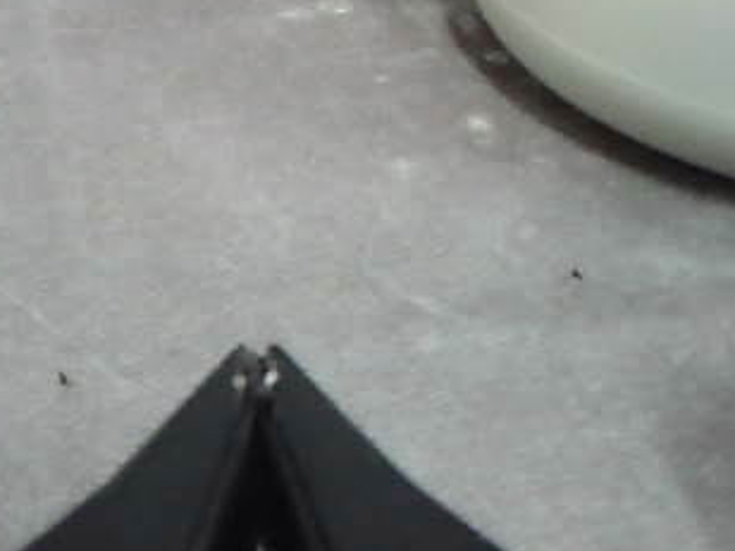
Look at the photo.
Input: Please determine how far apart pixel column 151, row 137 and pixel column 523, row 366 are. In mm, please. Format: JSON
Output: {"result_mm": 143}
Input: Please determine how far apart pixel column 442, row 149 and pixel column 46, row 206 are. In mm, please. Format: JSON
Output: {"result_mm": 130}
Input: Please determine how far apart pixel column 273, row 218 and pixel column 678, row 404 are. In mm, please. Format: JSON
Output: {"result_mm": 122}
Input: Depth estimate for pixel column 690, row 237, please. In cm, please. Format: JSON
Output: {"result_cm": 34}
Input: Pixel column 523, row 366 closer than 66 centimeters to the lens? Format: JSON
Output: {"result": true}
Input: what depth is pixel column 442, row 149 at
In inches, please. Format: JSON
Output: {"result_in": 14}
